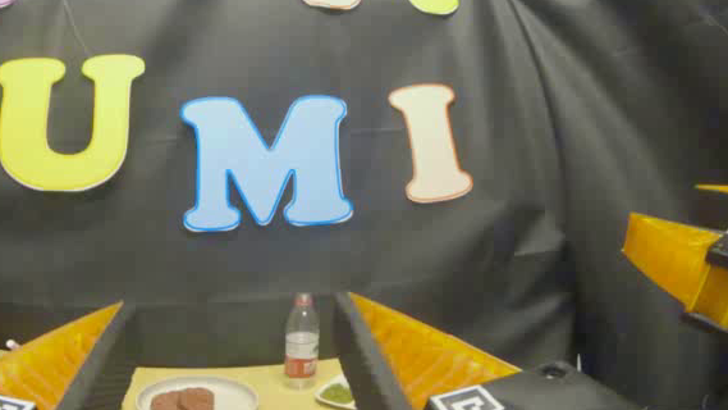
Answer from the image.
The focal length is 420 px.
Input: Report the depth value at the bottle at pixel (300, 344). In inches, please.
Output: About 29.1 inches from the camera.
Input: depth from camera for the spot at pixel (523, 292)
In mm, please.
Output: I'd say 945 millimeters.
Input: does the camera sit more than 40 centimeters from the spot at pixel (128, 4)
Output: Yes.
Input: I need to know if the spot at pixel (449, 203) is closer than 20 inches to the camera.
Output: No.
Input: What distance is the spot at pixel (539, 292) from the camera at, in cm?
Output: About 90.5 centimeters from the camera.
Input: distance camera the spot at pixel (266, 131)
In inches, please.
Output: The depth is 34.4 inches.
